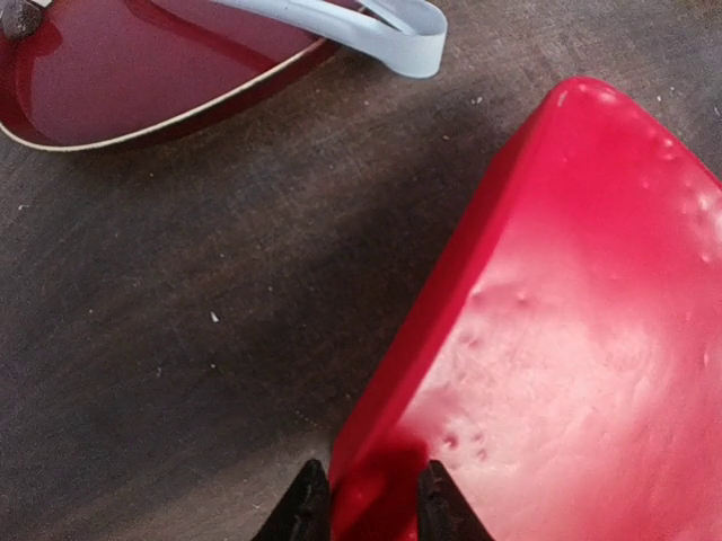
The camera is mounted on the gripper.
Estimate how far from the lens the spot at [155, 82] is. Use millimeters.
162
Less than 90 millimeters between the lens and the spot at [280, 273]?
No
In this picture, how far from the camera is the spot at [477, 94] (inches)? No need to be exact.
7
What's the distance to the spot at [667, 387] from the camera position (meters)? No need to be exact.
0.10
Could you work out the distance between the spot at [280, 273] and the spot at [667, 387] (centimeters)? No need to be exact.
16
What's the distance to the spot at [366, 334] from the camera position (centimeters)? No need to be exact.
16
